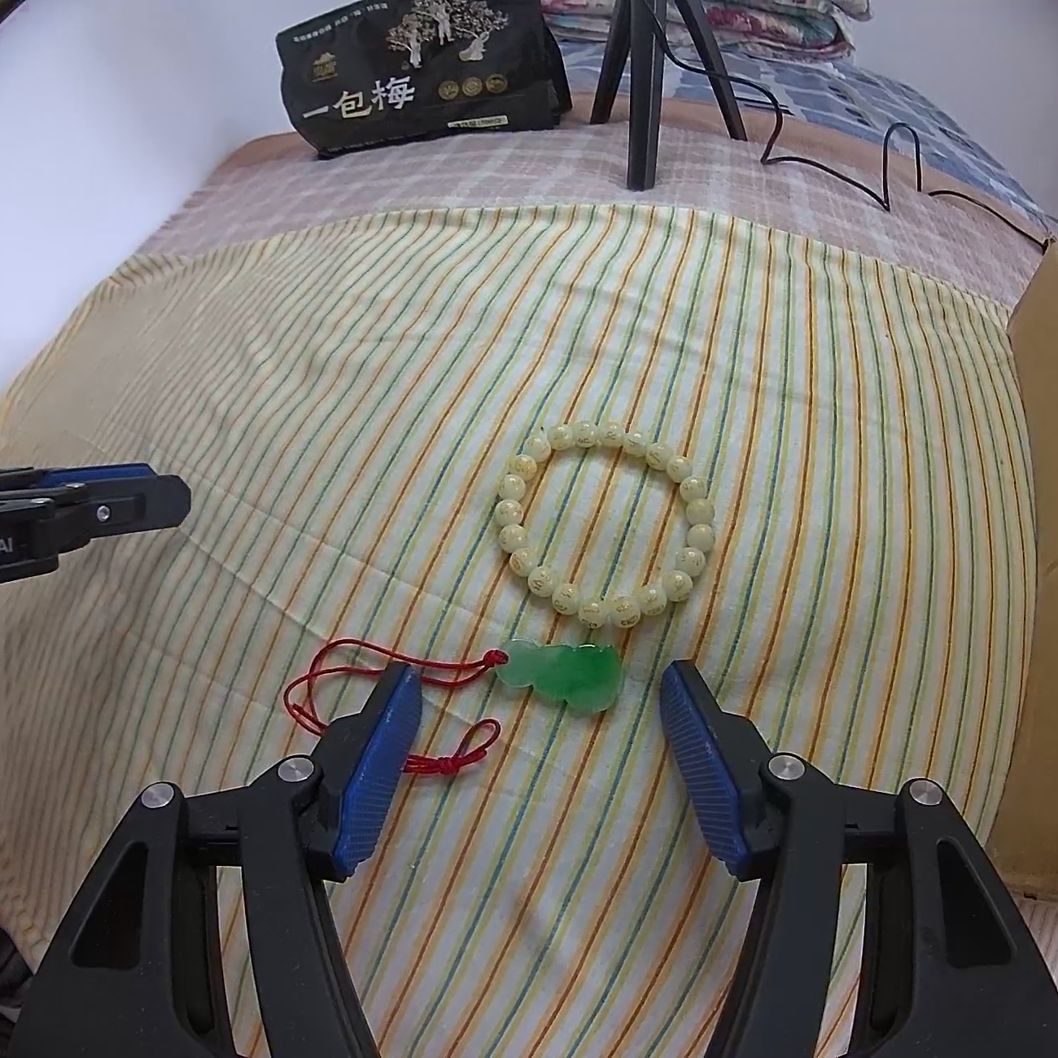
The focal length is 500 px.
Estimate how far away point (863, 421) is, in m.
0.14
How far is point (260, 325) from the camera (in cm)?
19.9
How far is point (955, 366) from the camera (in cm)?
14.4
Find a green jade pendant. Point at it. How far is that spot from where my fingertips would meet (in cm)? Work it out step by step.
Where the fingertips would meet: pixel (544, 679), depth: about 12.9 cm
Green jade pendant: pixel (564, 673), depth: about 11.7 cm
Forward = object depth - fingertip depth = 11.7 - 12.9 = -1.2 cm
Right of the fingertips: about 0.5 cm
Down from the fingertips: about -0.5 cm
Distance = sqrt(forward^2 + right^2 + down^2) = sqrt((-1.2)^2 + 0.5^2 + (-0.5)^2) = 1.4 cm
